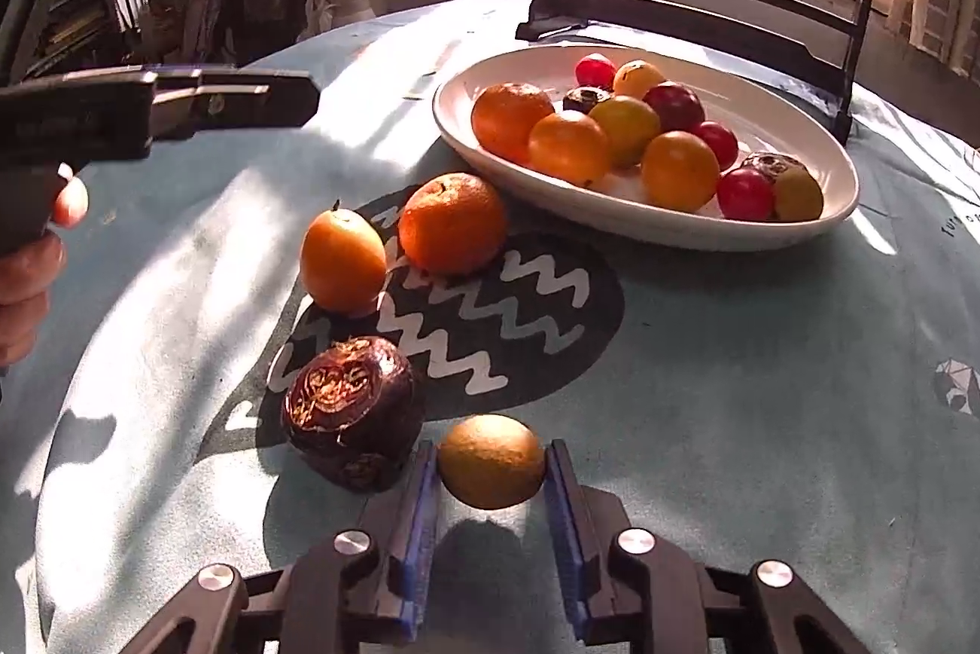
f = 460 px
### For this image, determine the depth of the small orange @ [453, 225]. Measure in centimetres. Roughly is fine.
17 centimetres

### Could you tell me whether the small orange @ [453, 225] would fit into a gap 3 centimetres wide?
no

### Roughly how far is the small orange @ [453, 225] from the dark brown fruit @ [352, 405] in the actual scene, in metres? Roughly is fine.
0.08 metres

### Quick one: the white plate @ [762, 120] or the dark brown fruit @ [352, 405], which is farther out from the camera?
the white plate

